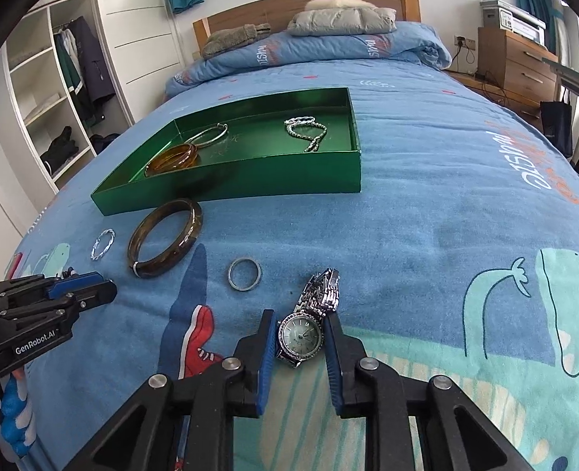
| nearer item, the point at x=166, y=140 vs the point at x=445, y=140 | the point at x=445, y=140 |
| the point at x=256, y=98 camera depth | 33.0 cm |
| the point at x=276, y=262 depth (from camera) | 14.4 cm |
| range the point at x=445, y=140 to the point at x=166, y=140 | 40.9 cm |
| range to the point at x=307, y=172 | 17.0 cm |
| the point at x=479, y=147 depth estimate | 20.7 cm |
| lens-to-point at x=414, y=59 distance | 85.9 cm |
